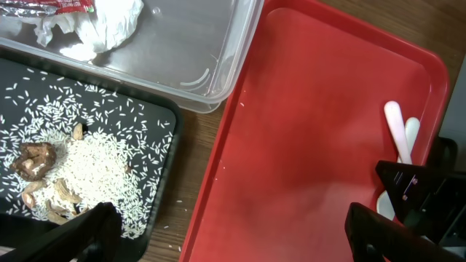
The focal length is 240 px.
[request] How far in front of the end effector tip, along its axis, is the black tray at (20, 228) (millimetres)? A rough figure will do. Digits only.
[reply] 111
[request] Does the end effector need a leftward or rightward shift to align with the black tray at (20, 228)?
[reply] left
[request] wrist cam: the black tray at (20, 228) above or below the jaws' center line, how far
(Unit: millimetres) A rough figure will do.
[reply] down: 136
